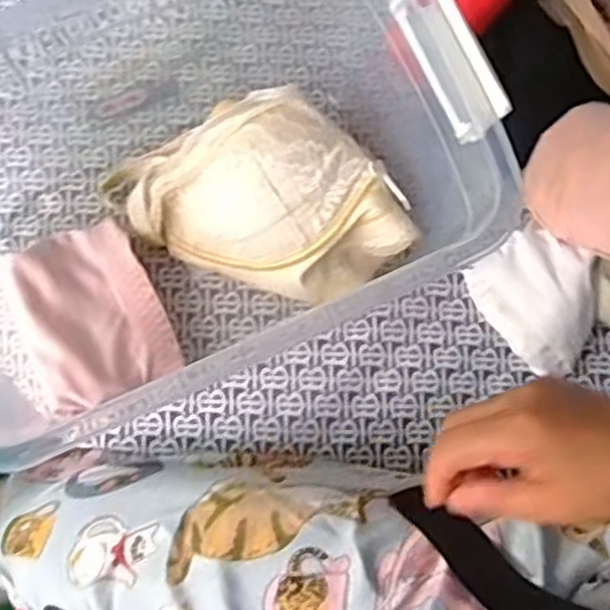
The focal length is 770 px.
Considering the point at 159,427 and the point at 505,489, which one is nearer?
the point at 505,489

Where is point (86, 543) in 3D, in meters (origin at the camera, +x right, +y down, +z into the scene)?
(-0.135, 0.147, 0.473)

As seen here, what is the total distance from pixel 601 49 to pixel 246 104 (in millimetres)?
258

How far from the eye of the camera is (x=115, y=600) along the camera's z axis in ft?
1.51

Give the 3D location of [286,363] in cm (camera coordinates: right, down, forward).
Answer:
(-1.3, 4.3, 56.6)

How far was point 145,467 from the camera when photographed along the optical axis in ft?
1.72

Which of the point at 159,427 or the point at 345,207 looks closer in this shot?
the point at 345,207

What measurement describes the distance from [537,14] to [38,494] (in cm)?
49.9

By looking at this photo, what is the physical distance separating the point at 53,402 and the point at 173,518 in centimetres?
12.2

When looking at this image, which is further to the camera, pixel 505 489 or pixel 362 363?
pixel 362 363

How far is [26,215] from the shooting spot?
23.20 inches

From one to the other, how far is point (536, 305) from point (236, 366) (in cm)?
22.4

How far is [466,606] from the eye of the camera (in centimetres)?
41.9

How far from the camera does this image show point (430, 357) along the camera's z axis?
1.890 ft

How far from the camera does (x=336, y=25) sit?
617 mm

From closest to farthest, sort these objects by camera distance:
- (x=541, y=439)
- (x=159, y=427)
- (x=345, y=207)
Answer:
(x=541, y=439), (x=345, y=207), (x=159, y=427)

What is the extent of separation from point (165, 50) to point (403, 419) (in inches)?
13.58

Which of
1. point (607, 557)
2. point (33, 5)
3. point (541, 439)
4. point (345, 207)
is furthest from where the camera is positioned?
point (33, 5)

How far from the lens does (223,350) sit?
56.8 cm

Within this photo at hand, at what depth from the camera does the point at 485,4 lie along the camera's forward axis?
559 mm

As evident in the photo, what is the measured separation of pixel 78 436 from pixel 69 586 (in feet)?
0.42

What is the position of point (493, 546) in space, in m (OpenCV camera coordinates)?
(0.108, 0.138, 0.439)

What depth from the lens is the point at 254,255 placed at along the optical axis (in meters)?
0.53
